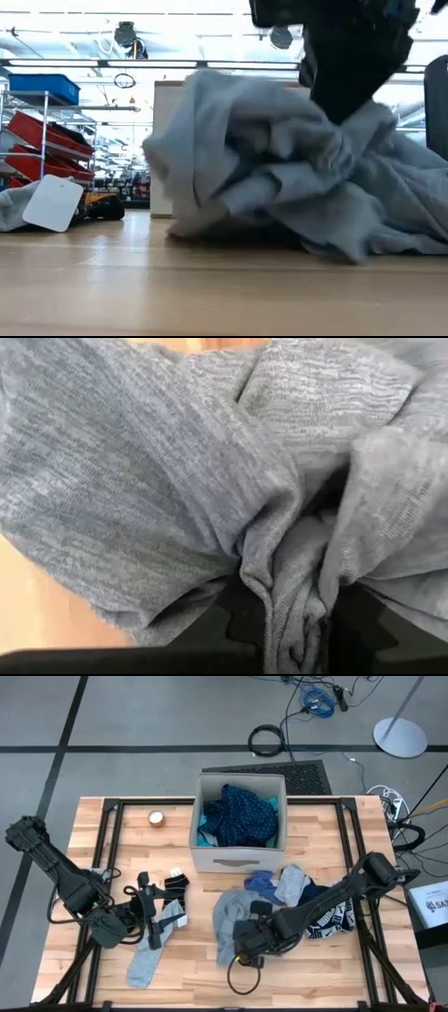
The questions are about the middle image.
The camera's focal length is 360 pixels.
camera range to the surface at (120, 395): 8.4 centimeters.
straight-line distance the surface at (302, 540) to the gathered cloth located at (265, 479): 1.7 centimeters.
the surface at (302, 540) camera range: 8.4 centimeters.
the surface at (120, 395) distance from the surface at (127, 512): 2.7 centimeters.
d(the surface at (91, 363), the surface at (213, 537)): 4.9 centimeters.
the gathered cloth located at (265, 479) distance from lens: 8.2 centimeters.
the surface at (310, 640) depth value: 7.7 centimeters.
